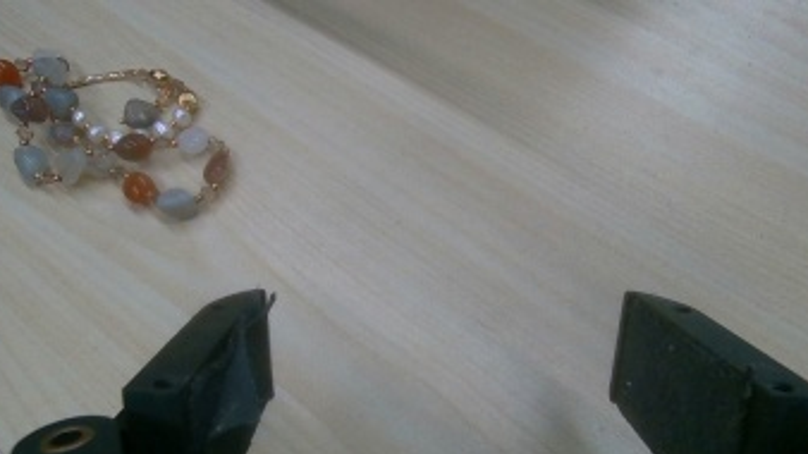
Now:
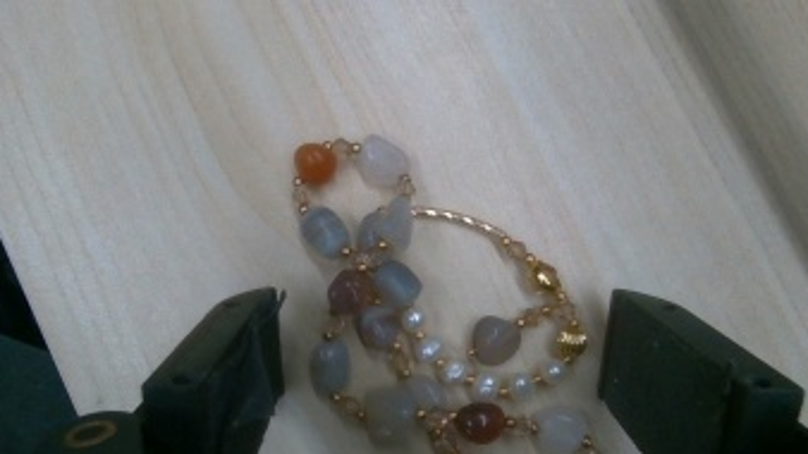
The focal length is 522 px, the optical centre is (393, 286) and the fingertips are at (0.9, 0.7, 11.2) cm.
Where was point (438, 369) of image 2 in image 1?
[106, 141]
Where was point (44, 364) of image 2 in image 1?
out of view
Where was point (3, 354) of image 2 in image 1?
out of view
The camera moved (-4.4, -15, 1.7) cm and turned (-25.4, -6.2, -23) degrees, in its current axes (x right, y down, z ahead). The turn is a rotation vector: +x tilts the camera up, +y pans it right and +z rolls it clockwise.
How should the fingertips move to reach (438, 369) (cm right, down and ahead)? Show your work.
In image 1: (106, 141)
Lens distortion: small
With the camera's turn undone = (106, 141) rotated by (25.4, 6.2, 23) degrees = (249, -275)
Parallax in y = -275 - 369 = -644 px
Pixels from centre = -275 - 286 = -561 px
Depth = (focal length * move down - pixels from centre * move ahead) / parallax = (522 * (-15) - (-561) * 1.7) / (-644) = (-7830 - (-953.7)) / (-644) = -6876.3 / (-644) = 10.7 cm
Right of the camera = (x - centre x) * depth / focal length = (438 - 393) * 10.7 / 522 = 0.9 cm
Down from the camera = (y - centre y) * depth / focal length = (369 - 286) * 10.7 / 522 = 1.7 cm
Offset = (right, down, depth) - fingertips = (0.9, 1.7, 10.7) - (0.9, 0.7, 11.2) = (0.0, 1.0, -0.5) cm
Between the fingers? yes
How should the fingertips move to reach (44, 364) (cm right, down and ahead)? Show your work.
In image 1: out of view, so can't triangulate
Estimated depth: about 17.6 cm
Right of the camera: about -11.9 cm
Down from the camera: about 2.7 cm
Offset = (right, down, depth) - fingertips = (-11.9, 2.7, 17.6) - (0.9, 0.7, 11.2) = (-12.8, 2.0, 6.4) cm
Between the fingers? no
